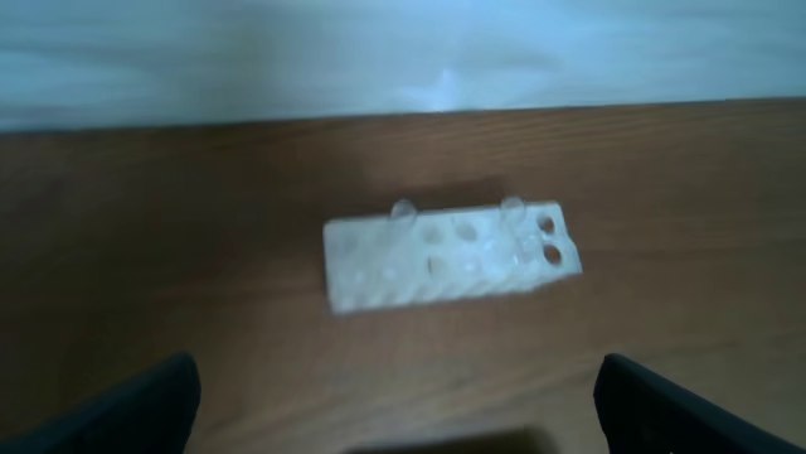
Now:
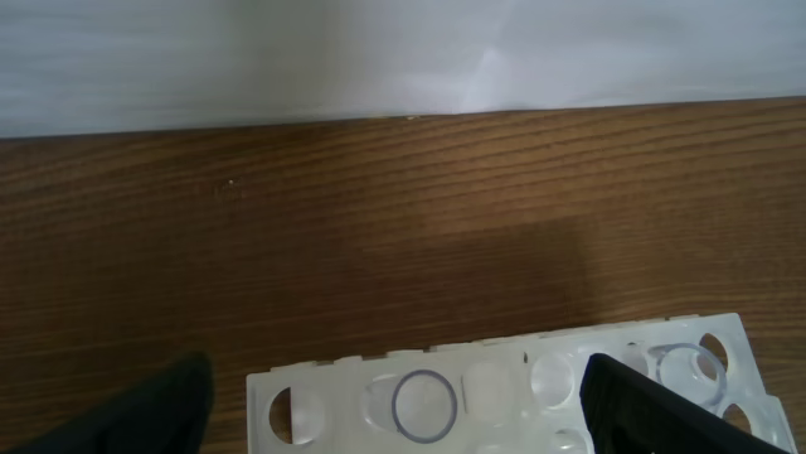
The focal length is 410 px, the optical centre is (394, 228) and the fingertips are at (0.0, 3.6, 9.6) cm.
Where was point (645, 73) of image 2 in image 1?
[542, 88]
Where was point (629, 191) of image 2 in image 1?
[536, 160]
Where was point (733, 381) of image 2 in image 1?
[555, 236]
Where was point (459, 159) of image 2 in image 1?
[430, 140]
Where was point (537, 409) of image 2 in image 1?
[459, 243]
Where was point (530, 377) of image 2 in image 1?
[456, 229]
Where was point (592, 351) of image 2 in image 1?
[486, 220]
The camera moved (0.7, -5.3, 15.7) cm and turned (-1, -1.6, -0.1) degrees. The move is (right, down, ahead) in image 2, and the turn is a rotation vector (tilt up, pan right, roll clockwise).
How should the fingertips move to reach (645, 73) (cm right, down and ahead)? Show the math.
In image 1: (542, 88)
Lens distortion: small
Without the rotation = (542, 88) rotated by (1, 1.6, 0.1) degrees = (556, 79)
Shift in x = 556 - 645 = -89 px
Pixels from centre = 556 - 394 = 162 px
Depth = (focal length * move right - pixels from centre * move ahead) / shift = (410 * 0.7 - 162 * 15.7) / (-89) = (287 - 2543.4) / (-89) = -2256.4 / (-89) = 25.4 cm
Right of the camera: about 15.8 cm
Down from the camera: about -9.6 cm
Offset = (right, down, depth) - fingertips = (15.8, -9.6, 25.4) - (0.0, 3.6, 9.6) = (15.8, -13.2, 15.8) cm
Between the fingers? no
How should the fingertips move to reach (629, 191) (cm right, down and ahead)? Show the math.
In image 1: (536, 160)
Lens distortion: small
Without the rotation = (536, 160) rotated by (1, 1.6, 0.1) degrees = (550, 152)
Shift in x = 550 - 629 = -79 px
Pixels from centre = 550 - 394 = 156 px
Depth = (focal length * move right - pixels from centre * move ahead) / shift = (410 * 0.7 - 156 * 15.7) / (-79) = (287 - 2449.2) / (-79) = -2162.2 / (-79) = 27.4 cm
Right of the camera: about 15.9 cm
Down from the camera: about -2.5 cm
Offset = (right, down, depth) - fingertips = (15.9, -2.5, 27.4) - (0.0, 3.6, 9.6) = (15.9, -6.1, 17.8) cm
Between the fingers? no
